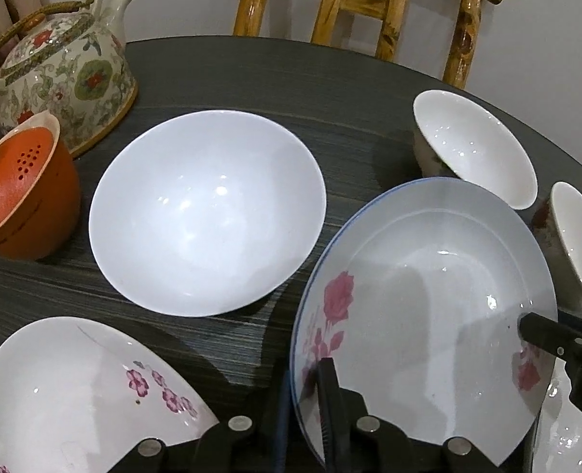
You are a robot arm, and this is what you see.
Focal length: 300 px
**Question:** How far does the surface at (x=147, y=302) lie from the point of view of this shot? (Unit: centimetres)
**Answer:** 10.4 cm

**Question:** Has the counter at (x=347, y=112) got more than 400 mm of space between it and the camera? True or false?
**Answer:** false

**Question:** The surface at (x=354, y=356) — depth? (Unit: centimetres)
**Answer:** 12.5 cm

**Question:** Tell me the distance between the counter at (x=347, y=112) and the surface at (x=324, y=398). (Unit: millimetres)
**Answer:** 226 mm

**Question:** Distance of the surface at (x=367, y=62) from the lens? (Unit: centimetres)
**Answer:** 29.2 cm

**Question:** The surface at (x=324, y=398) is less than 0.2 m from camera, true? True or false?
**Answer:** true

